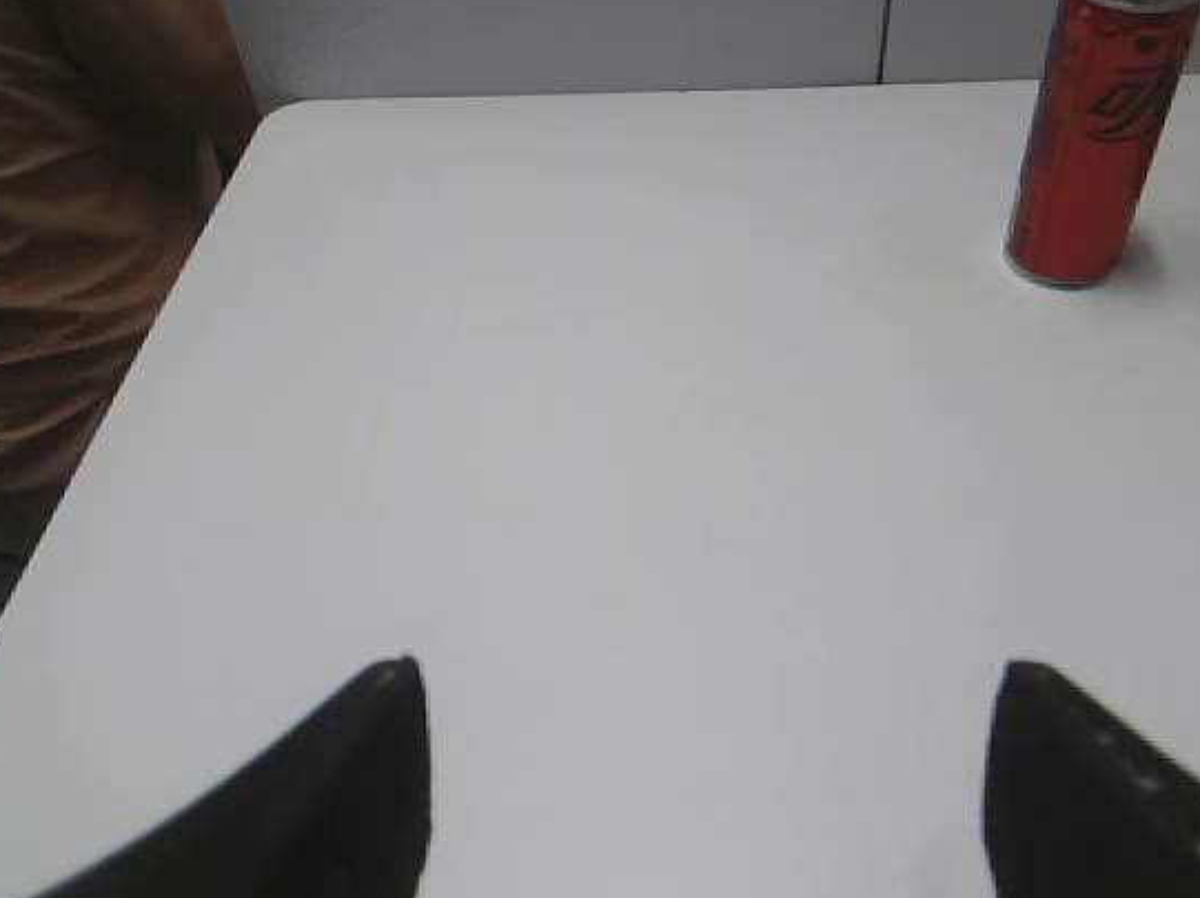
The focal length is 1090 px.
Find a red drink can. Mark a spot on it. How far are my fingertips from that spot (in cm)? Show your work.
Where the fingertips would meet: at (705, 747), depth ≈ 12.0 cm
Red drink can: at (1125, 25), depth ≈ 43.8 cm
Ahead = object depth - fingertip depth = 43.8 - 12.0 = 31.8 cm
Right of the fingertips ≈ 17.3 cm
Down from the fingertips ≈ -20.3 cm
Distance = √(ahead² + right² + down²) = √(31.8² + 17.3² + (-20.3)²) = 41.5 cm
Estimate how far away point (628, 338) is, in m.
0.517
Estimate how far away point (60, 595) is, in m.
0.421
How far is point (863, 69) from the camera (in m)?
0.668
